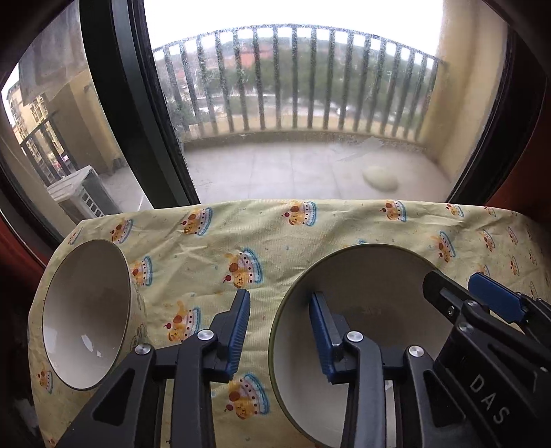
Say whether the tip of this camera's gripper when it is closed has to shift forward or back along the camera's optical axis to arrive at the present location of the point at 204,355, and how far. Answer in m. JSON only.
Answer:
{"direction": "back", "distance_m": 0.064}

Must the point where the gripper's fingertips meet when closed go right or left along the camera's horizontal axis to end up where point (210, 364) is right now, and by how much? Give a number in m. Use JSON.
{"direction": "left", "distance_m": 0.024}

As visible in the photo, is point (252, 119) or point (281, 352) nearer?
point (281, 352)

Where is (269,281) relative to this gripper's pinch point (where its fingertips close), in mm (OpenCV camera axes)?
(-7, 1, 57)

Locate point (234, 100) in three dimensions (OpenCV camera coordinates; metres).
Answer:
(-0.077, -0.246, 0.306)

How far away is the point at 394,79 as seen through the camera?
24.9 cm

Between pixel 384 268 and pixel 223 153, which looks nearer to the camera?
pixel 384 268

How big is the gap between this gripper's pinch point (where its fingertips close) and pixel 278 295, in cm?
5.1

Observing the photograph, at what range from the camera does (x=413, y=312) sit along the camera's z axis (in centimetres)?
12.0

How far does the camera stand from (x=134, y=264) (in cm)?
19.9

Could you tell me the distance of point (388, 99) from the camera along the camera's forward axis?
28.6 centimetres

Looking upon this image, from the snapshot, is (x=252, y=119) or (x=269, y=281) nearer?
(x=269, y=281)

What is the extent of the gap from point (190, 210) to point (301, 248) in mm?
140

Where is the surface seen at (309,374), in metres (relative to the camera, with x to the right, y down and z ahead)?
(0.018, 0.078, 0.106)

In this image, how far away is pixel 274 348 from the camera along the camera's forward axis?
0.095 m

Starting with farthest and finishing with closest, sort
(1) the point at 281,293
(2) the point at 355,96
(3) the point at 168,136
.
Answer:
(3) the point at 168,136, (2) the point at 355,96, (1) the point at 281,293

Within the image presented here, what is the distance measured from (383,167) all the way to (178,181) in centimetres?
45.4

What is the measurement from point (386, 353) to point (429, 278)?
2.65 inches

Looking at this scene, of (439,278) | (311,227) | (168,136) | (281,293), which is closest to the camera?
(439,278)

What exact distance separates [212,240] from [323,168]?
0.318m

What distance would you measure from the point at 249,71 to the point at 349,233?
0.300 meters

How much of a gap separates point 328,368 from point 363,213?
200mm

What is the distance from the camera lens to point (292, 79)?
27.6 cm

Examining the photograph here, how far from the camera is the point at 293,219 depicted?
0.228 metres

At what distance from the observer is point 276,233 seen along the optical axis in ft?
0.709

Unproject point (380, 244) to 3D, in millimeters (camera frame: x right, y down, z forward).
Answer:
(66, 2, 125)

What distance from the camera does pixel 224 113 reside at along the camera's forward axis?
0.327 m
